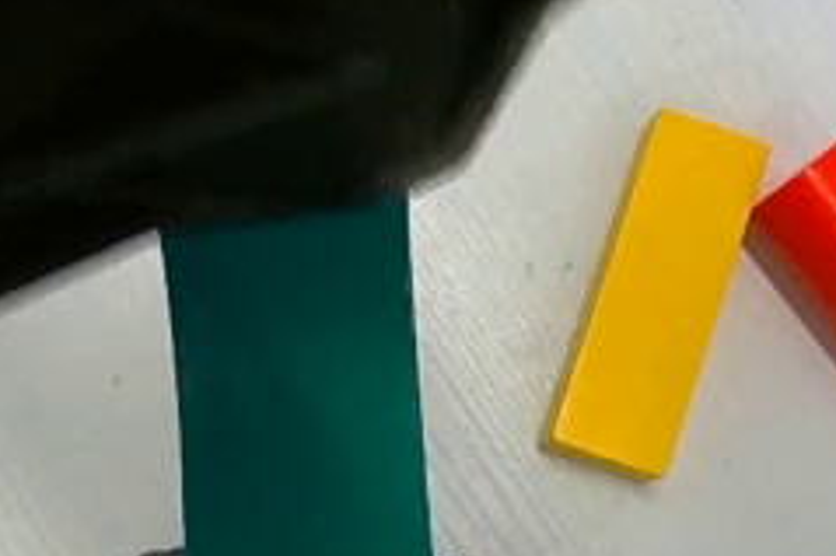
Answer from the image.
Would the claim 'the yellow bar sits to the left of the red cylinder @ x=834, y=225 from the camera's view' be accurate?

yes

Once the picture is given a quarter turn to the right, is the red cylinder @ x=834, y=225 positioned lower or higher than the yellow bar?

lower

